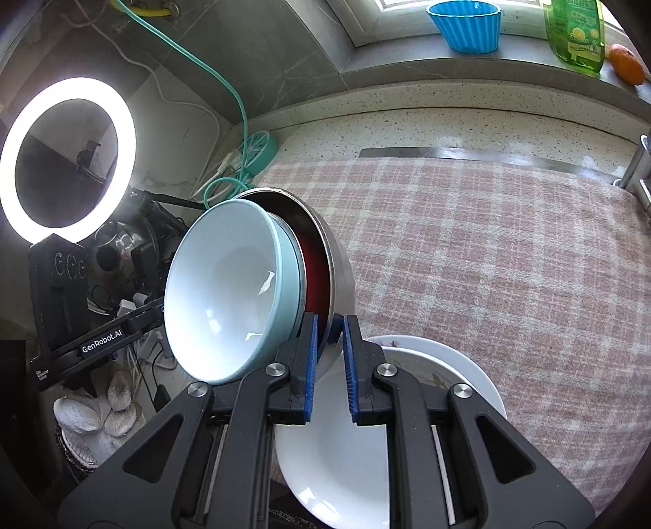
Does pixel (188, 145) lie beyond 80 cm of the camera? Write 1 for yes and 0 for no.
0
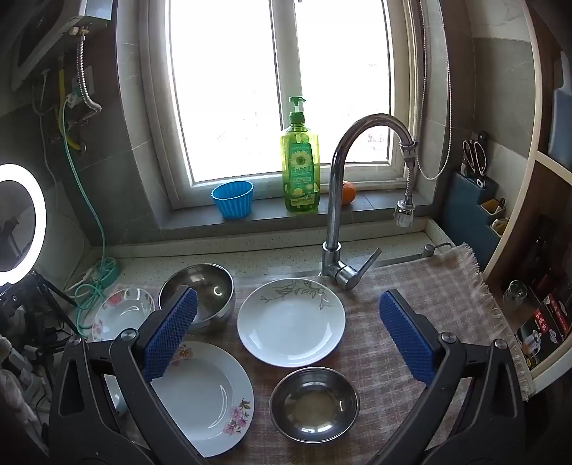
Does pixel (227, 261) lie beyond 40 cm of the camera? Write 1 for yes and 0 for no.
1
